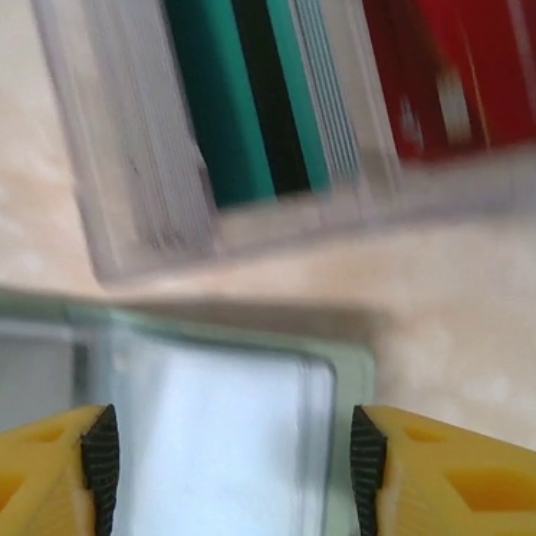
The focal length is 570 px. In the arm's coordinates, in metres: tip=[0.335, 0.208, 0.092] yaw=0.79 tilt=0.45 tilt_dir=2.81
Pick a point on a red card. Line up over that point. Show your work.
Red card: pixel (461, 13)
Spot straight below the gripper: (287, 322)
Error right in the picture ~ 0.038 m
Error up in the picture ~ 0.073 m
Picture right, in the arm's axes = (cos(yaw), sin(yaw)) = (cos(0.79), sin(0.79)) = (0.704, 0.710)
Picture up, in the arm's axes = (-sin(yaw), cos(yaw)) = (-0.710, 0.704)
Move = error right * picture right + error up * picture up = 0.038 * (0.704, 0.710) + 0.073 * (-0.710, 0.704) = (-0.025, 0.078) m
Goal = tip + move = (0.335, 0.208) + (-0.025, 0.078) = (0.310, 0.286) m
Distance to move = sqrt((-0.025)**2 + 0.078**2) = 0.082 m
Lined up to begin with (within 0.02 m)? 0.082 >= 0.02, so no
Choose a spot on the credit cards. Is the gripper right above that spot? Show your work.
Credit cards: pixel (203, 55)
Spot straight below the gripper: (287, 322)
Error right in the picture ~ -0.015 m
Error up in the picture ~ 0.071 m
Picture right, in the arm's axes = (cos(yaw), sin(yaw)) = (cos(0.79), sin(0.79)) = (0.704, 0.710)
Picture up, in the arm's axes = (-sin(yaw), cos(yaw)) = (-0.710, 0.704)
Move = error right * picture right + error up * picture up = -0.015 * (0.704, 0.710) + 0.071 * (-0.710, 0.704) = (-0.061, 0.039) m
Goal = tip + move = (0.335, 0.208) + (-0.061, 0.039) = (0.274, 0.247) m
Distance to move = sqrt((-0.061)**2 + 0.039**2) = 0.072 m
Lined up (within 0.02 m)? 0.072 >= 0.02, so no
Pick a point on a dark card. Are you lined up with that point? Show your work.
Dark card: pixel (246, 28)
Spot straight below the gripper: (287, 322)
Error right in the picture ~ -0.003 m
Error up in the picture ~ 0.074 m
Picture right, in the arm's axes = (cos(yaw), sin(yaw)) = (cos(0.79), sin(0.79)) = (0.704, 0.710)
Picture up, in the arm's axes = (-sin(yaw), cos(yaw)) = (-0.710, 0.704)
Move = error right * picture right + error up * picture up = -0.003 * (0.704, 0.710) + 0.074 * (-0.710, 0.704) = (-0.055, 0.050) m
Goal = tip + move = (0.335, 0.208) + (-0.055, 0.050) = (0.280, 0.258) m
Distance to move = sqrt((-0.055)**2 + 0.050**2) = 0.074 m
Lined up (within 0.02 m)? 0.074 >= 0.02, so no
